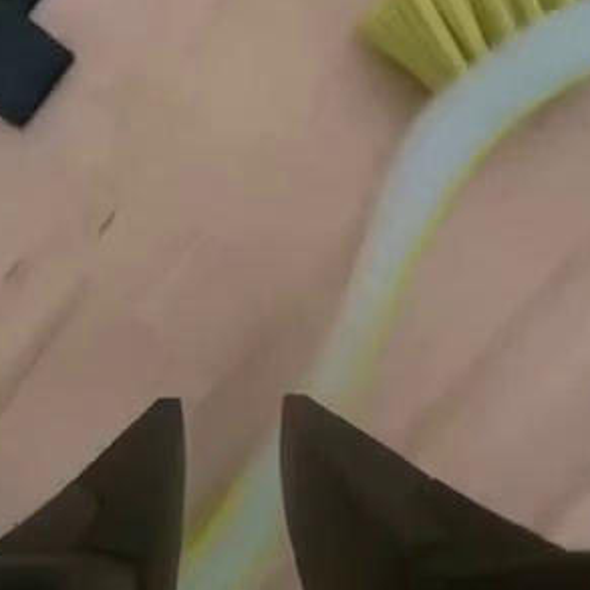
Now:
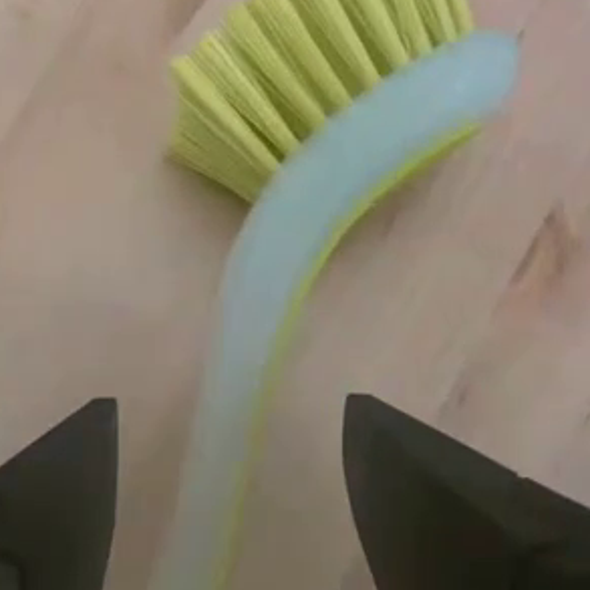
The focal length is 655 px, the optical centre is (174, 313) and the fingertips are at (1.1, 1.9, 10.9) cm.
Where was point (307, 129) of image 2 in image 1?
[497, 36]
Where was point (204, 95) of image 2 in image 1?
out of view
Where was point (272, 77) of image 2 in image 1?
out of view
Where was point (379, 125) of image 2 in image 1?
[563, 40]
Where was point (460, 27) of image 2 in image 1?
out of view
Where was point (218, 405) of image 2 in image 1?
[368, 280]
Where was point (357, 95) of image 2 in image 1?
[550, 11]
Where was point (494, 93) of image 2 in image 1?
out of view
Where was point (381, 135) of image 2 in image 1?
[563, 50]
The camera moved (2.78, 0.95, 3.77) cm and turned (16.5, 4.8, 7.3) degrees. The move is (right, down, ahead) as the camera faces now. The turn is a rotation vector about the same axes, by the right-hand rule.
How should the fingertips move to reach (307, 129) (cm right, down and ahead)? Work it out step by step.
Same point in image 1: (497, 36)
Lens distortion: small
With the camera's turn undone = (497, 36) rotated by (-16.5, -4.8, -7.3) degrees = (387, 214)
Parallax in y = 214 - 129 = 85 px
Pixels from centre = 214 - 313 = -99 px
Depth = (focal length · move down - pixels from centre · move ahead) / parallax = (655 · 0.95 - (-99) · 3.77) / 85 = (622.25 - (-373.23)) / 85 = 995.48 / 85 = 11.7 cm
Right of the camera = (x - centre x) · depth / focal length = (307 - 174) · 11.7 / 655 = 2.4 cm
Down from the camera = (y - centre y) · depth / focal length = (129 - 313) · 11.7 / 655 = -3.3 cm
From the fingertips = (right, down, depth) - fingertips = (2.4, -3.3, 11.7) - (1.1, 1.9, 10.9) = (1.3, -5.2, 0.8) cm
Between the fingers? no
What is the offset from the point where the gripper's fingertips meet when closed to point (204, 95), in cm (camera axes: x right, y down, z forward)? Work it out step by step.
Same point in image 1: out of view, so can't triangulate
Depth by eye ≈ 12.3 cm
Right of the camera = (x - centre x) · depth / focal length = (204 - 174) · 12.3 / 655 = 0.6 cm
Down from the camera = (y - centre y) · depth / focal length = (95 - 313) · 12.3 / 655 = -4.1 cm
From the fingertips = (right, down, depth) - fingertips = (0.6, -4.1, 12.3) - (1.1, 1.9, 10.9) = (-0.5, -6.0, 1.4) cm
Between the fingers? no
